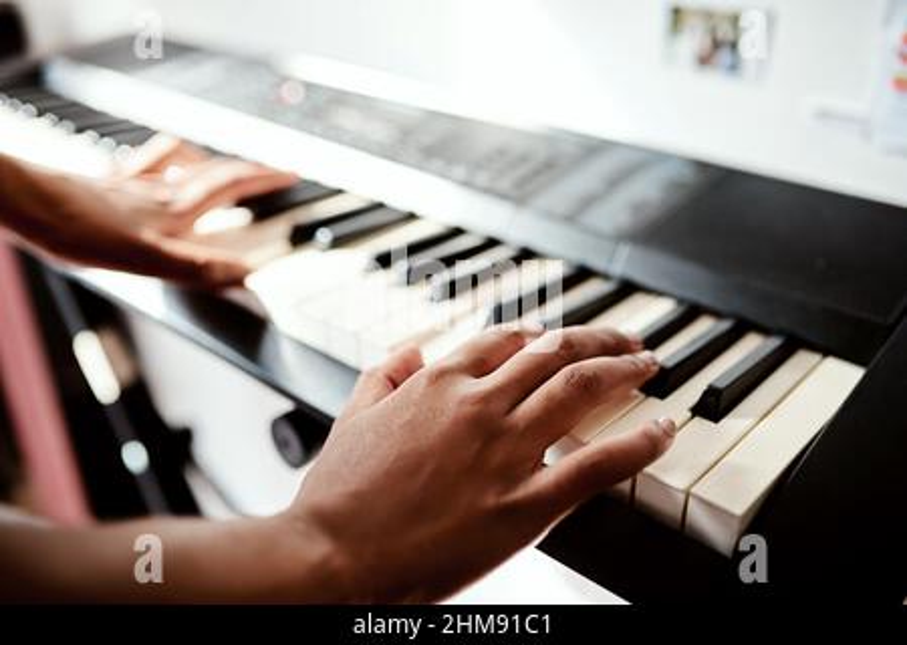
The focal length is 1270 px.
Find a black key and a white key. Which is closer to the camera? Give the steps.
Black key: at (289, 198), depth: about 90.8 cm
White key: at (764, 456), depth: about 60.8 cm
Depths: 60.8 < 90.8
Closer to the camera: white key
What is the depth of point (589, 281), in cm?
78.2
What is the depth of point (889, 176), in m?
0.779
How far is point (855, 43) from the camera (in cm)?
76.6
